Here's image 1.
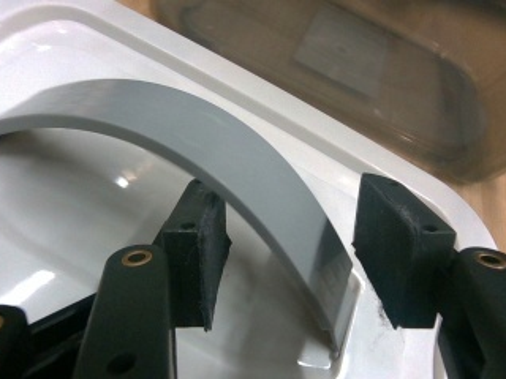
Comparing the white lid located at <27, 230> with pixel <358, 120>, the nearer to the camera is the white lid located at <27, 230>.
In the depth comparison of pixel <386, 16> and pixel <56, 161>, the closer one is pixel <56, 161>.
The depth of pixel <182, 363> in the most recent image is 9 cm.
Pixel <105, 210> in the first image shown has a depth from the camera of 11 cm.
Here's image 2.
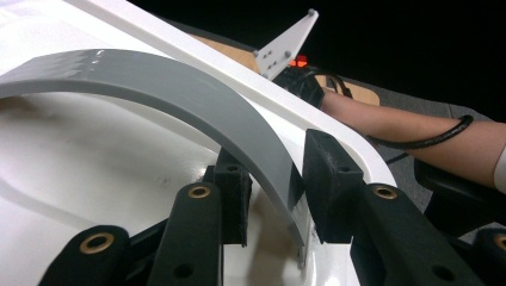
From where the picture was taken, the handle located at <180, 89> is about 8 cm away.
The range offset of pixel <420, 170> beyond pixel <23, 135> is 30 cm.
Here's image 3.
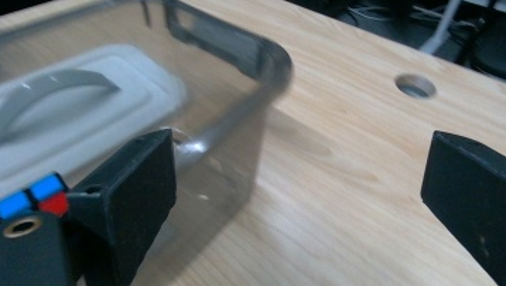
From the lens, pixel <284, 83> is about 17 cm away.
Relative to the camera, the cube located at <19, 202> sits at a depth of 19 cm.
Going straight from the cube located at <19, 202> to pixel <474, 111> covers 43 cm.
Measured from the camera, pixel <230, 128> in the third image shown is 15 cm away.
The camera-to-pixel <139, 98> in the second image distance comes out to 7 cm.
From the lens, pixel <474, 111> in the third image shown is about 34 cm away.
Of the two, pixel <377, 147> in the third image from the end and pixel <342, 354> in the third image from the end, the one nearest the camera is pixel <342, 354> in the third image from the end.
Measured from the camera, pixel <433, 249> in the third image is 23 cm away.
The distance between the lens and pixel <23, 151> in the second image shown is 10 cm.
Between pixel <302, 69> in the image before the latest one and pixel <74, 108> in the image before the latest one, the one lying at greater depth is pixel <302, 69> in the image before the latest one.
